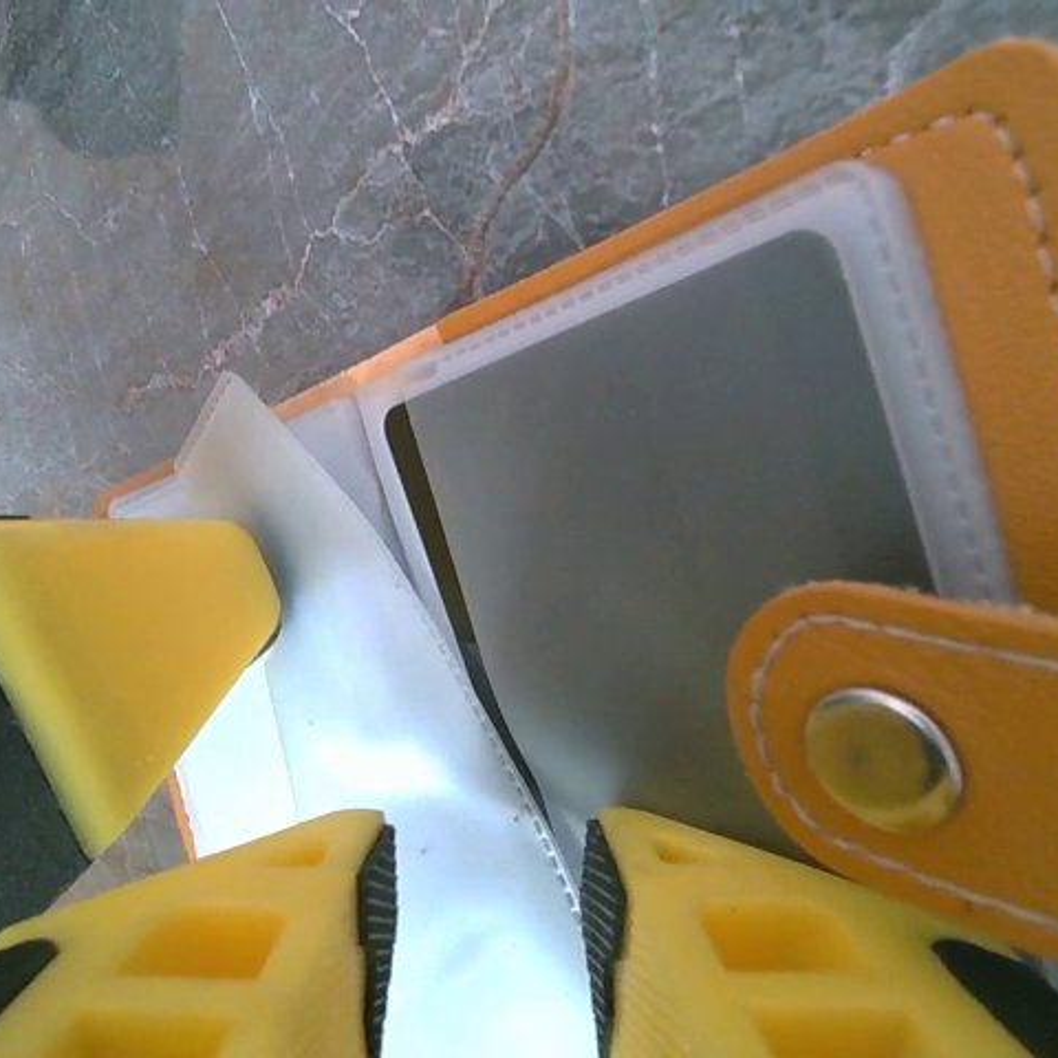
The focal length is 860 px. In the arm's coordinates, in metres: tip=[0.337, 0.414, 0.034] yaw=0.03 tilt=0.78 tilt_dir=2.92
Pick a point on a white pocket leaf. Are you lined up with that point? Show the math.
White pocket leaf: pixel (371, 684)
Spot straight below the gripper: (531, 820)
Offset right in the image ~ -0.025 m
Offset up in the image ~ 0.009 m
Image right, in the arm's axes = (cos(yaw), sin(yaw)) = (cos(0.03), sin(0.03)) = (1.000, 0.030)
Image up, in the arm's axes = (-sin(yaw), cos(yaw)) = (-0.030, 1.000)
Move = offset right * image right + offset up * image up = -0.025 * (1.000, 0.030) + 0.009 * (-0.030, 1.000) = (-0.025, 0.008) m
Target = tip + move = (0.337, 0.414) + (-0.025, 0.008) = (0.312, 0.422) m
Distance to move = sqrt((-0.025)**2 + 0.008**2) = 0.026 m
Lined up (within 0.02 m)? 0.026 >= 0.02, so no
